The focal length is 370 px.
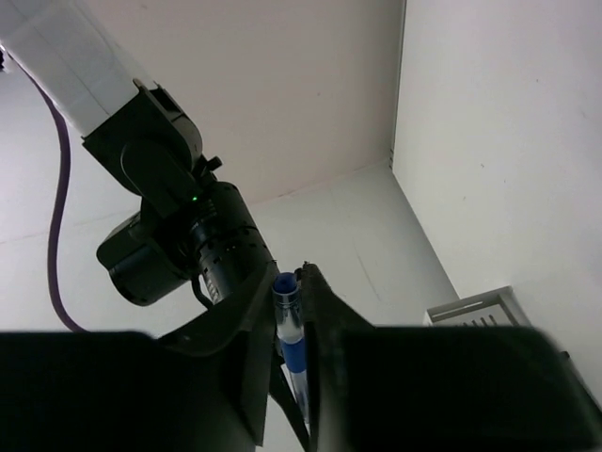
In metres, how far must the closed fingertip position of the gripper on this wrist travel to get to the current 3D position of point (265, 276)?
0.02

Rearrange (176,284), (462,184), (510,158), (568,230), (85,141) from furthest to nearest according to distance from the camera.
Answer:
(462,184) > (510,158) > (568,230) > (176,284) > (85,141)

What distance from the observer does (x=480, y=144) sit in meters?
0.50

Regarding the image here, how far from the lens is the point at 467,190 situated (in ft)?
1.88

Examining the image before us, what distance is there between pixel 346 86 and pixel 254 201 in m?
0.39

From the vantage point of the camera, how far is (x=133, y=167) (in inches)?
10.19

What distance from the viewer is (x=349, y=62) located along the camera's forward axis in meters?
0.77

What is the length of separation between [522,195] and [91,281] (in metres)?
0.93

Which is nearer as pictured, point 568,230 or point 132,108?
point 132,108

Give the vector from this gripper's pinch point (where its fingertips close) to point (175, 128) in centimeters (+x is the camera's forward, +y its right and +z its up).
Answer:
(11.2, -8.5, 8.8)

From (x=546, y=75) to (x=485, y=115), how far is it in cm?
11.7

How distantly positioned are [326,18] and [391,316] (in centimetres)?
61.2

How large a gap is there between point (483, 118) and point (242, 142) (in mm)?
539

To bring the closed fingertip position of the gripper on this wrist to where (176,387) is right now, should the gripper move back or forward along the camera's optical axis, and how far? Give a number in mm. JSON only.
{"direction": "back", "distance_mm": 104}

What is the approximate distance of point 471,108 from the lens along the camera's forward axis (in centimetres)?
49.7

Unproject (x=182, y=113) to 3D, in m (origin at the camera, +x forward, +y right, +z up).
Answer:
(0.301, -0.100, 0.092)

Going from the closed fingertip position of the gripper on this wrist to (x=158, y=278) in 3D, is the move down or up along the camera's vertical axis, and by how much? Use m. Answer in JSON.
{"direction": "down", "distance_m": 0.024}

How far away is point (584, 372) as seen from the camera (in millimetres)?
419

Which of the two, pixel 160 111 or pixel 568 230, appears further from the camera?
pixel 568 230

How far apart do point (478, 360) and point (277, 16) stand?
0.74m

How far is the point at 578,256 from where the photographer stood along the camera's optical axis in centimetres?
37.8

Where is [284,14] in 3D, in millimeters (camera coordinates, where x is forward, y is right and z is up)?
(661, -36, 382)

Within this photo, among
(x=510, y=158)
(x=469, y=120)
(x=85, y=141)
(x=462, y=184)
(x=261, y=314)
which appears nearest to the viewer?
(x=261, y=314)

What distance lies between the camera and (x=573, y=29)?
31.3 centimetres

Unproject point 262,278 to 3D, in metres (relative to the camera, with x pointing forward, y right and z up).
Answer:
(0.123, -0.014, -0.017)

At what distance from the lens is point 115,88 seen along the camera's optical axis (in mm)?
246

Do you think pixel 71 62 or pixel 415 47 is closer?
pixel 71 62
